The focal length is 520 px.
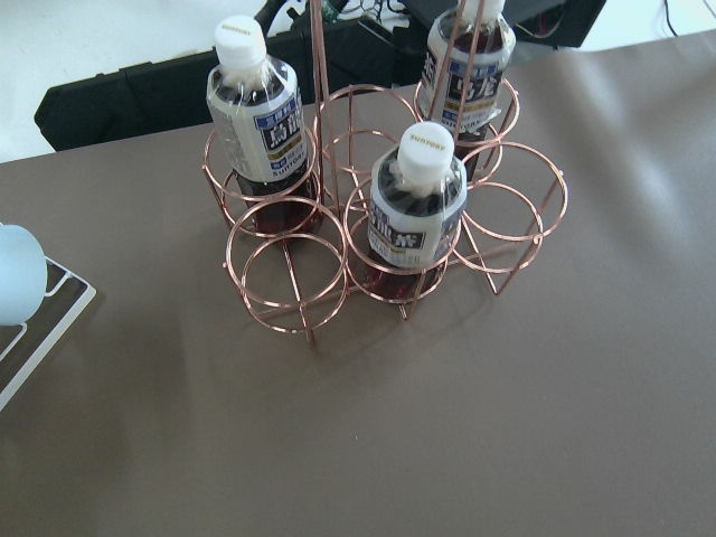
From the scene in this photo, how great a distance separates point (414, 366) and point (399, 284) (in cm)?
8.3

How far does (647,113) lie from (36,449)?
66.6cm

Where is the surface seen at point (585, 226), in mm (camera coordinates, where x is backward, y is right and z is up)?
(-508, 222, 44)

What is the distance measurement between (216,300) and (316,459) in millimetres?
163

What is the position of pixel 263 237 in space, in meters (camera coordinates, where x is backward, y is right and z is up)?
(-0.485, -0.089, 0.032)

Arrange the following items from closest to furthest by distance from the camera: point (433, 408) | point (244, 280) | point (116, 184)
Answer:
point (433, 408)
point (244, 280)
point (116, 184)

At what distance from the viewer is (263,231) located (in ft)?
1.58

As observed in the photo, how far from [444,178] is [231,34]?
0.532 ft

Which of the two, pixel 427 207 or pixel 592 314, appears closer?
pixel 427 207

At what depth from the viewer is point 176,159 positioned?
51.8 centimetres

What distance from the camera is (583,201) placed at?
518 millimetres

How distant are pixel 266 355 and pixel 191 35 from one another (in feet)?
1.82

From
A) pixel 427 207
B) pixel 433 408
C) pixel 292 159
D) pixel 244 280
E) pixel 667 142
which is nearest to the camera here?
pixel 427 207

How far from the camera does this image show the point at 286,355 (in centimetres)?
45.1

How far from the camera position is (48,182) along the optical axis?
0.50 meters

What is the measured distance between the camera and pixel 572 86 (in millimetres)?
568

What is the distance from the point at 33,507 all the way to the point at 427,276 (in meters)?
0.36

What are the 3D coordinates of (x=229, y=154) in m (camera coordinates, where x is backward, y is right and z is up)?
(-0.394, -0.097, 0.088)

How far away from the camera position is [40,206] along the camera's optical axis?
1.607ft

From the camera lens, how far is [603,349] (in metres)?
0.46

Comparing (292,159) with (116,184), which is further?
(116,184)

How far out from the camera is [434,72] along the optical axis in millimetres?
394

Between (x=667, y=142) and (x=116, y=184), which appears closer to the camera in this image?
(x=116, y=184)
